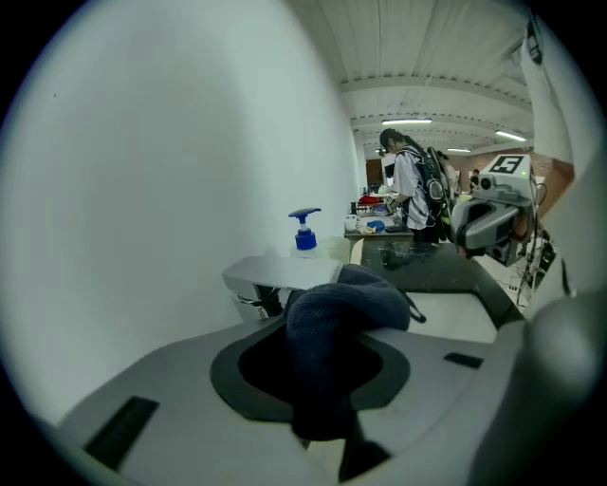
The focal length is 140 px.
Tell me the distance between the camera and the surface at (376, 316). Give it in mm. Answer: roughly 80 mm
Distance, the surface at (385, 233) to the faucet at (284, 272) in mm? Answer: roughly 964 mm
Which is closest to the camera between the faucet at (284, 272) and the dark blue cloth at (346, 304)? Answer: the dark blue cloth
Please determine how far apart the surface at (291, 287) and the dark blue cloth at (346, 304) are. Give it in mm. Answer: roughly 37 mm
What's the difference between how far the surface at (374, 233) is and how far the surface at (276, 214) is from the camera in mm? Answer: roughly 636 mm
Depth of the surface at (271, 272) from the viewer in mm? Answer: roughly 110 mm
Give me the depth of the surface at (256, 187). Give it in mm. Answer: roughly 225 mm
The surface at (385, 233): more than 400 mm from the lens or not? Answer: yes
